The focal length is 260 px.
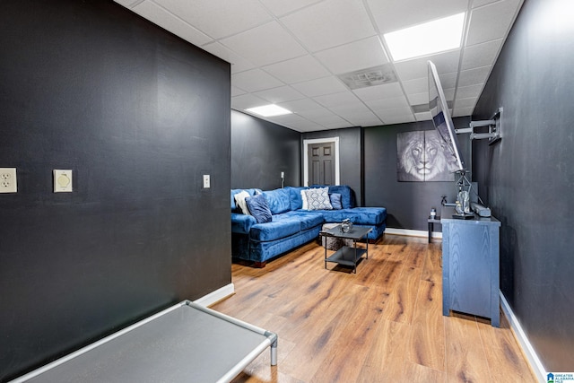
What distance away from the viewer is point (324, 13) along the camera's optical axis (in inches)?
76.7

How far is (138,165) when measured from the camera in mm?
1938

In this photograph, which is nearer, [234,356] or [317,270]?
[234,356]

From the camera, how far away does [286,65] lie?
2805 millimetres

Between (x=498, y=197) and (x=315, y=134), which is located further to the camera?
(x=315, y=134)

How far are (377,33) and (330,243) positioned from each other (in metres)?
3.12

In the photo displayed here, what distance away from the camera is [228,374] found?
1369 millimetres

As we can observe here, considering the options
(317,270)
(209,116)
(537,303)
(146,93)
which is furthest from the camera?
(317,270)

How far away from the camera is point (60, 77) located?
1542 millimetres

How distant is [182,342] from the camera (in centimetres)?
165

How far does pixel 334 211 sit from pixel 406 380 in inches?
149

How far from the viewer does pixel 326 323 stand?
2129mm

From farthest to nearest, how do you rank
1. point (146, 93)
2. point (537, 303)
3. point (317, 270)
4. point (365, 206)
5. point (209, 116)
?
1. point (365, 206)
2. point (317, 270)
3. point (209, 116)
4. point (146, 93)
5. point (537, 303)

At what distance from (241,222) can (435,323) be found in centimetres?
237

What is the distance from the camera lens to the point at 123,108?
1.84 meters

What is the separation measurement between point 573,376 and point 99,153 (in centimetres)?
275

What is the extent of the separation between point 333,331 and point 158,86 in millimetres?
2334

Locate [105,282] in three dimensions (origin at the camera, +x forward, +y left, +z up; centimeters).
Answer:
(174, 120, -60)

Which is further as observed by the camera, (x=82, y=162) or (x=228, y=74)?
(x=228, y=74)

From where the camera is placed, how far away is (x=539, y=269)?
1575mm

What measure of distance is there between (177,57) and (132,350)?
2.17m

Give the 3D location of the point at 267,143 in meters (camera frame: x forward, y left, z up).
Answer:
(5.48, 0.40, 1.00)

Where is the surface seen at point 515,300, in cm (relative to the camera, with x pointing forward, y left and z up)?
(204, -177, -84)
